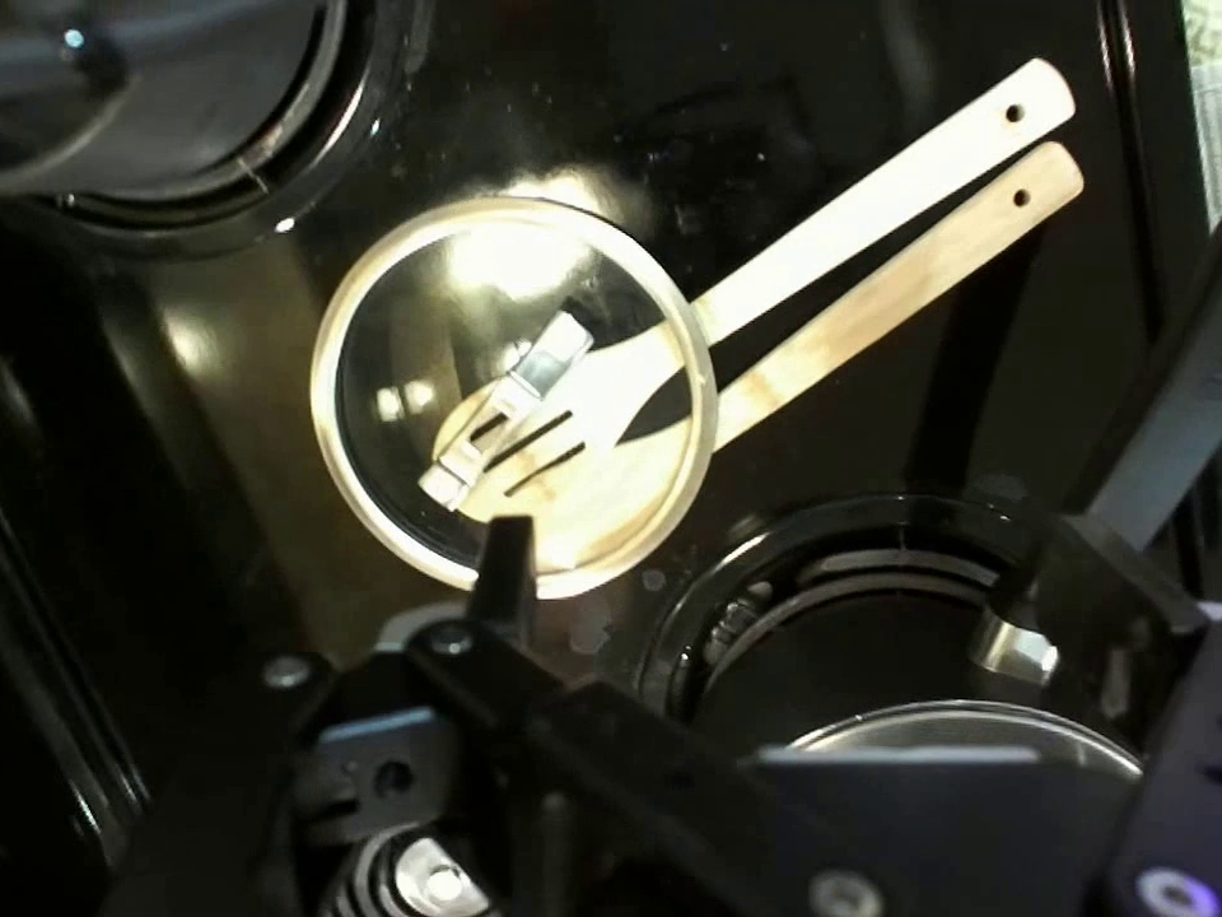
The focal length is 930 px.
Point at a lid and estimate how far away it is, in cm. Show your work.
Pixel: (503, 288)
Edge pixels: (313, 371), (715, 419)
Span in the image = √((715 - 313)² + (419 - 371)²) = 405 px
Real span ≈ 17.5 cm
Depth = focal length · real span / span in the image = 930 · 17.5 / 405 = 40.2 cm
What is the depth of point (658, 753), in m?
0.088
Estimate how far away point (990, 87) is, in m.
0.364
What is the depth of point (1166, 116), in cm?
36.2
